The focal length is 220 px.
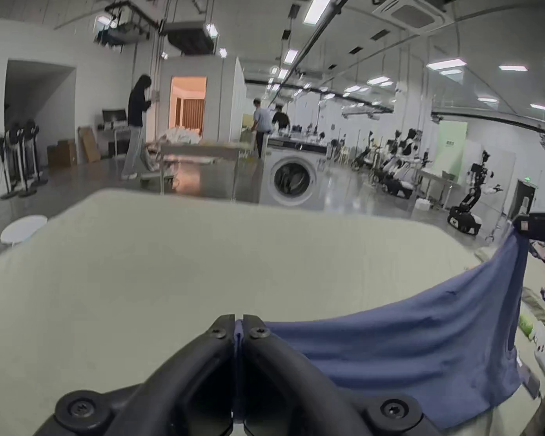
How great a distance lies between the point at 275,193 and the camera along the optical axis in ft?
7.067

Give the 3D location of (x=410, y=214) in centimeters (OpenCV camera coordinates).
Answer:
(250.5, -6.8, 357.2)

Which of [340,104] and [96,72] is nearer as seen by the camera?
[96,72]

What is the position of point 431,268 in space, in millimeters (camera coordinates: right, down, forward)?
(627, 188, 720)

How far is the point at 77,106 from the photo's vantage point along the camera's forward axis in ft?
10.574

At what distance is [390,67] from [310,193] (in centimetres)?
784.5

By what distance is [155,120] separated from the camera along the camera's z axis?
19.382 feet

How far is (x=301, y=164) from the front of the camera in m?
2.101

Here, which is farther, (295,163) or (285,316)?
(295,163)

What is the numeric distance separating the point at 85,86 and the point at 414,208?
25.353 ft

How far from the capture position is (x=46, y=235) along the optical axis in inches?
18.82

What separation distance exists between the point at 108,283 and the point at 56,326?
6.77 inches

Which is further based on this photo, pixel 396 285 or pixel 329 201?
pixel 329 201

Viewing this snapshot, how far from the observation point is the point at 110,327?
0.313 metres

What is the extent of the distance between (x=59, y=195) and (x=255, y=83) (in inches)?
296.63

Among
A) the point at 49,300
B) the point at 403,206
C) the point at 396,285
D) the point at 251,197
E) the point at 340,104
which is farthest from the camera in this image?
the point at 340,104

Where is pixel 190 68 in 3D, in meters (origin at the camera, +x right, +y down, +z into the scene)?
(-2.340, -4.599, 5.476)

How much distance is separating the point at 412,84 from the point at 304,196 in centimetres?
662.9

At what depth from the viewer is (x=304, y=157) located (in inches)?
80.02

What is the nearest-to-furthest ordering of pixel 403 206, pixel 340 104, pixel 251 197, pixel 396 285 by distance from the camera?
1. pixel 396 285
2. pixel 251 197
3. pixel 403 206
4. pixel 340 104

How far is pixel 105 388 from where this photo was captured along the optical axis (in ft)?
0.680

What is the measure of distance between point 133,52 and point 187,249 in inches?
280.70

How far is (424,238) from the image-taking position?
0.991m
